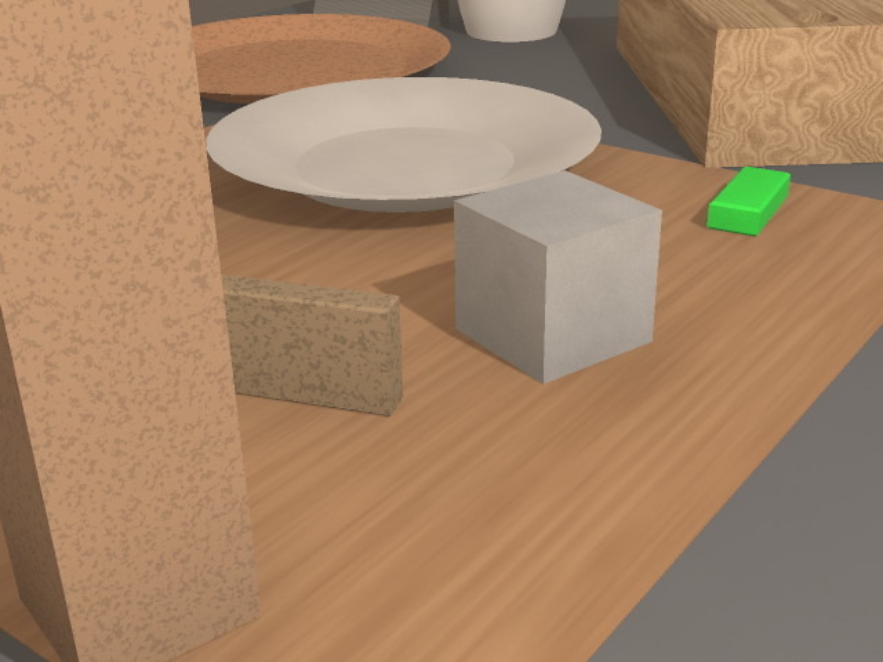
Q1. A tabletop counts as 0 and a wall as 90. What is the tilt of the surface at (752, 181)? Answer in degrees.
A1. 0

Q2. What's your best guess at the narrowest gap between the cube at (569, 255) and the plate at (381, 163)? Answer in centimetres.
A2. 5.2

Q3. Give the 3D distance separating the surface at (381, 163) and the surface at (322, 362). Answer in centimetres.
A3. 18.7

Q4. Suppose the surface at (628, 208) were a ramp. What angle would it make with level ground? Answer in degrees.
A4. 0

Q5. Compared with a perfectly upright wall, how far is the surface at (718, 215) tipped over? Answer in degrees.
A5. 0

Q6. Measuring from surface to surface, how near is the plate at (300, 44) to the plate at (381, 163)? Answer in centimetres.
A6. 0.7

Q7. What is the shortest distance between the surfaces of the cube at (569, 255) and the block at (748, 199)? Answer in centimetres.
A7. 7.7

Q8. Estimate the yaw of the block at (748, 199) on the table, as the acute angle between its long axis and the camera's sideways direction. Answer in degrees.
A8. 61

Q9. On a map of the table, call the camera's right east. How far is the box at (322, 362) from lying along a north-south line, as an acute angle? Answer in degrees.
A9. 72

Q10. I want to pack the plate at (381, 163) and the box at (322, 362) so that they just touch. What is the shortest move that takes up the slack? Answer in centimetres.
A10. 9.6

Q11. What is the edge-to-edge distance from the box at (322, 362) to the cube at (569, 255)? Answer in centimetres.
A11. 3.6

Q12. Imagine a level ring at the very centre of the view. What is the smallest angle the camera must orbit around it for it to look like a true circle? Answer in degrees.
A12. 62

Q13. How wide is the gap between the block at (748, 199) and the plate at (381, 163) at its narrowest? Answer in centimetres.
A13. 5.2

